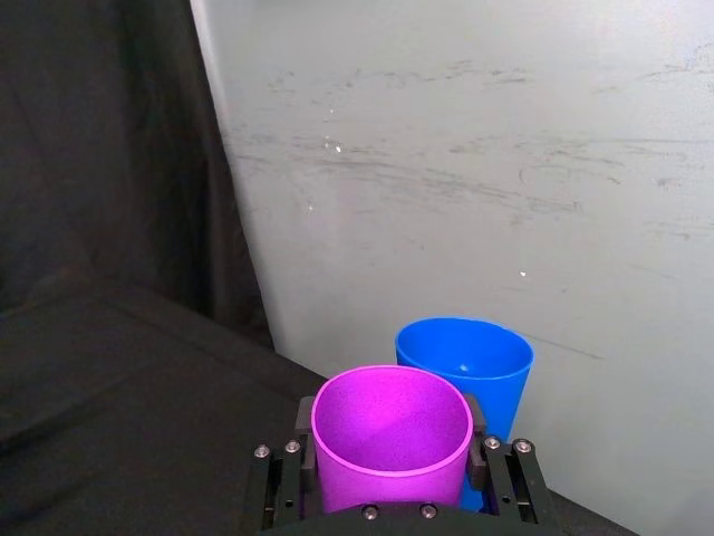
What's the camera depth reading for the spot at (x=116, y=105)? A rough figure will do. ~718 mm
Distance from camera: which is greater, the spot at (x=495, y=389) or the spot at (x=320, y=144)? The spot at (x=320, y=144)
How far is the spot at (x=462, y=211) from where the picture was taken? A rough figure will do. ~599 mm
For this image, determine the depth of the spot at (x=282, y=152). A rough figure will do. ~810 mm
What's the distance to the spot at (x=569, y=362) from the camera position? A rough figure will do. ~575 mm
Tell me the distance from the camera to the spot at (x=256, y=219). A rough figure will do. ~950 mm
